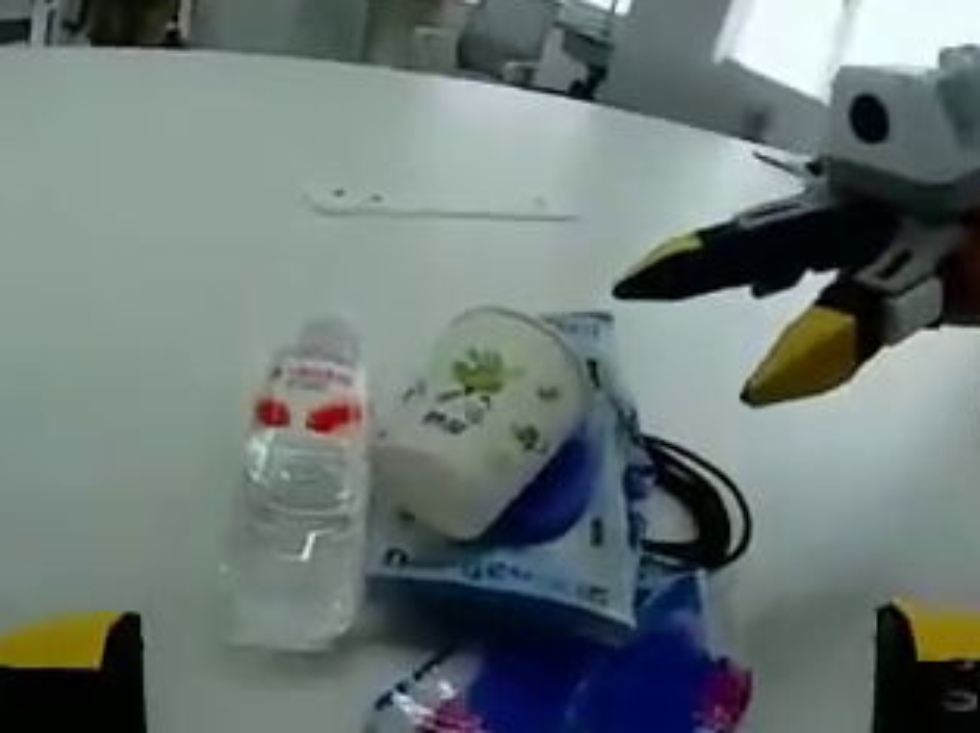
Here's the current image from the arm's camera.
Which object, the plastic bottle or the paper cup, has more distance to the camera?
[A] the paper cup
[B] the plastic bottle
[A] the paper cup

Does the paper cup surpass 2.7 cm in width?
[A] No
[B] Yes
[B] Yes

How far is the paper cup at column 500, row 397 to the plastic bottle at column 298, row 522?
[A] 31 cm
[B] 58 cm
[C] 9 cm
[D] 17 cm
[C] 9 cm

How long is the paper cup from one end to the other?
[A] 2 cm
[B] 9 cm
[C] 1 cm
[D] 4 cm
[B] 9 cm

